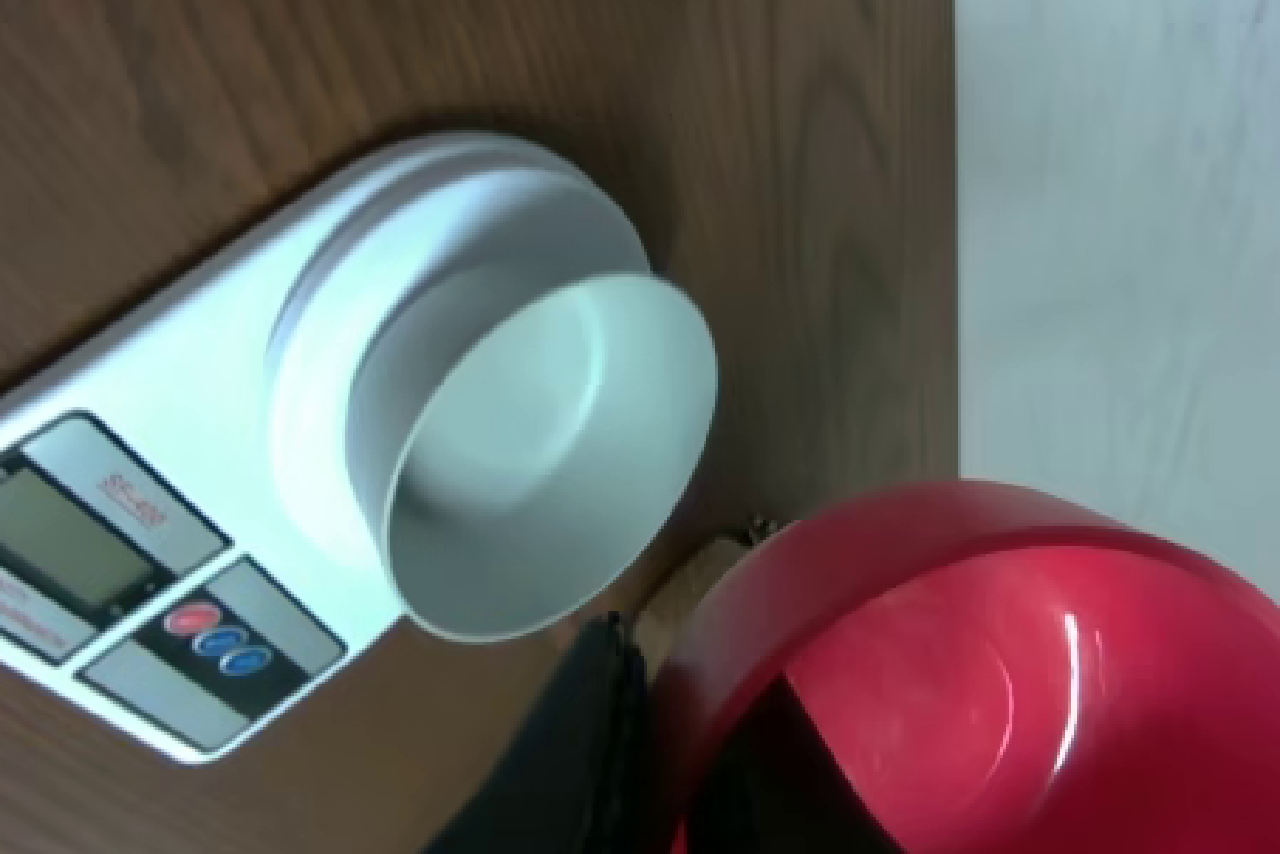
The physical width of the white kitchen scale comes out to 20.6 centimeters.
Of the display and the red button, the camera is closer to the display.
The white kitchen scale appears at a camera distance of 23.7 centimeters.
